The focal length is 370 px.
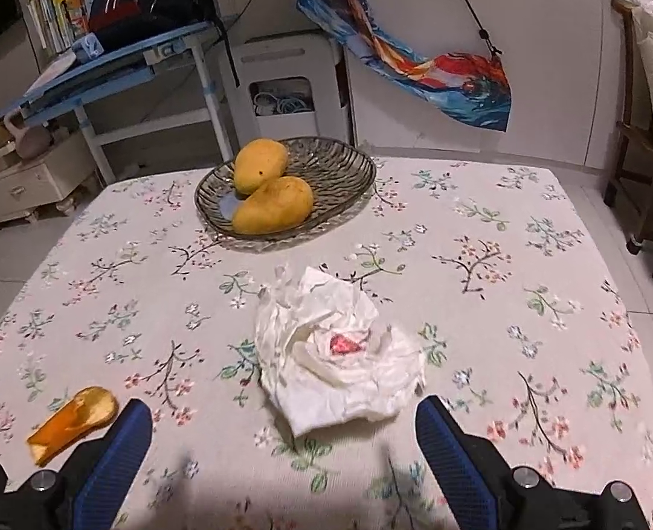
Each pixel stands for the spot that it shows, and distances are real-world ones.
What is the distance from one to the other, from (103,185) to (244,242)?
147.5 cm

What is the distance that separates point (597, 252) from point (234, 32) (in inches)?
51.00

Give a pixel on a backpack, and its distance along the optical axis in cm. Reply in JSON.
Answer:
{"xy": [150, 0], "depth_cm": 68.6}

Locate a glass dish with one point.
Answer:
(347, 169)

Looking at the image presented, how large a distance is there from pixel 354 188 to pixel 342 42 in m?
0.812

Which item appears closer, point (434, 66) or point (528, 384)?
point (528, 384)

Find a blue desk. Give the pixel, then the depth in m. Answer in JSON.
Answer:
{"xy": [115, 70], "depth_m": 0.831}

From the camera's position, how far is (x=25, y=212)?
130.7cm

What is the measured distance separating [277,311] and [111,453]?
0.325 feet

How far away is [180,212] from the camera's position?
314 mm

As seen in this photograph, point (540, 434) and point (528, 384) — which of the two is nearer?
point (540, 434)

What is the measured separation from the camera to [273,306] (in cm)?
16.6

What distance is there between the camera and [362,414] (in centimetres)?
13.5

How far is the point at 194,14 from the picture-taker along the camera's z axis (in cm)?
78.7

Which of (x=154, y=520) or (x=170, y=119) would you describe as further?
(x=170, y=119)

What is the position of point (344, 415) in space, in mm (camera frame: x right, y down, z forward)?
(8, 55, 130)

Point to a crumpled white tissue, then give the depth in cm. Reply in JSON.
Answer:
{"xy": [335, 350], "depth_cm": 14.9}

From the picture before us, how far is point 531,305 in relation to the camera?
0.651 feet

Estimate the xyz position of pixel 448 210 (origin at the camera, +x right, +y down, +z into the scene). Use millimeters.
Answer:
(94, -43, 274)

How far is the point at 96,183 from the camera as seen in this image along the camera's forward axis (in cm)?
140.4

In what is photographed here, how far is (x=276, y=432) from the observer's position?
0.161 metres
